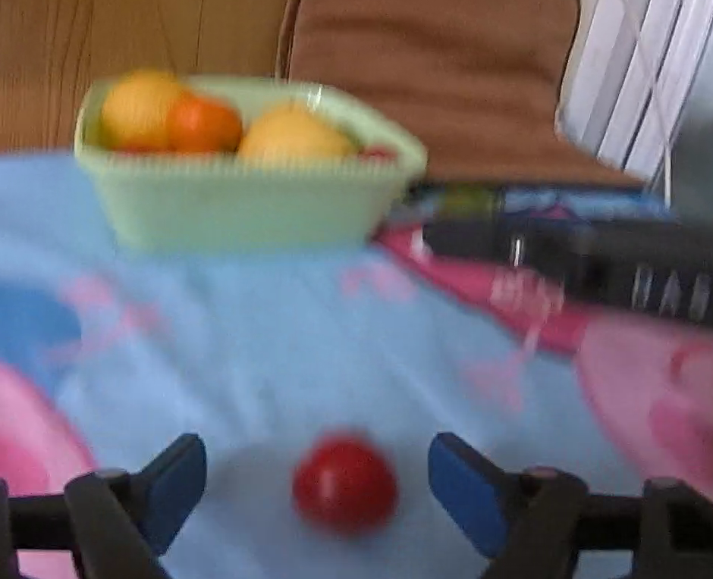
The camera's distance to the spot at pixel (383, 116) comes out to 49.7 centimeters.
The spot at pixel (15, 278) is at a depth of 21.9 centimeters.
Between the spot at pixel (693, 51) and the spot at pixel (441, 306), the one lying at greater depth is the spot at pixel (693, 51).
